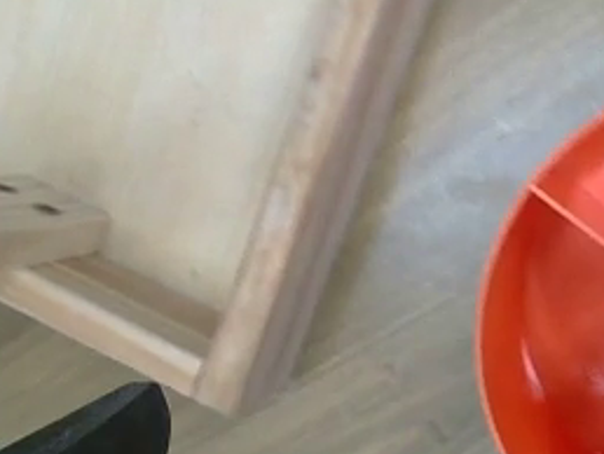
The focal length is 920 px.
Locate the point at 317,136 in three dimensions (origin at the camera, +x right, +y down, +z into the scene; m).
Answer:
(0.006, -0.030, 0.312)

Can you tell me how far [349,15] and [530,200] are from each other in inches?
3.68

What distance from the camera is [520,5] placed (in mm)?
332

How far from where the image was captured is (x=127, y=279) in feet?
1.285

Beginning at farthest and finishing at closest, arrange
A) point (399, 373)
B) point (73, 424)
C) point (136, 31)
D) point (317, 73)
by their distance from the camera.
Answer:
point (136, 31) → point (399, 373) → point (317, 73) → point (73, 424)

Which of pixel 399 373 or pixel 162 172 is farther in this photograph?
pixel 162 172

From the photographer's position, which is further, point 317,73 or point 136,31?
point 136,31

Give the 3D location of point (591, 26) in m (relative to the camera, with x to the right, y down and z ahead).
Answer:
(0.104, -0.072, 0.323)

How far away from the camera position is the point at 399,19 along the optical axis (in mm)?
321

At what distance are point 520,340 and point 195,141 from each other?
0.156 metres

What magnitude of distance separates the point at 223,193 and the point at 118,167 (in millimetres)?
49

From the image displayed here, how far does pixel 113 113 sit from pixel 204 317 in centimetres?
9.2

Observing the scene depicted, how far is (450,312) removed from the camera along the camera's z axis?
1.157ft

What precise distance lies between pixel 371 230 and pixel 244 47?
0.284ft

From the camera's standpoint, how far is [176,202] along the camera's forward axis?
39.0cm

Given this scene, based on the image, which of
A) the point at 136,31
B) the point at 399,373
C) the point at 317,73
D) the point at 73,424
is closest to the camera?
the point at 73,424

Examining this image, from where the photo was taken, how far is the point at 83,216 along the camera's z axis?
392 mm

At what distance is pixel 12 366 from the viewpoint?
17.18 inches

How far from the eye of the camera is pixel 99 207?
0.404m

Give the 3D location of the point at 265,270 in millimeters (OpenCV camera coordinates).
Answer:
(-12, 15, 323)

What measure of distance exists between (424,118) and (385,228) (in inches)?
1.79

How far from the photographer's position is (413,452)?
0.364 meters

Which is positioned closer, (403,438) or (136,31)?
(403,438)
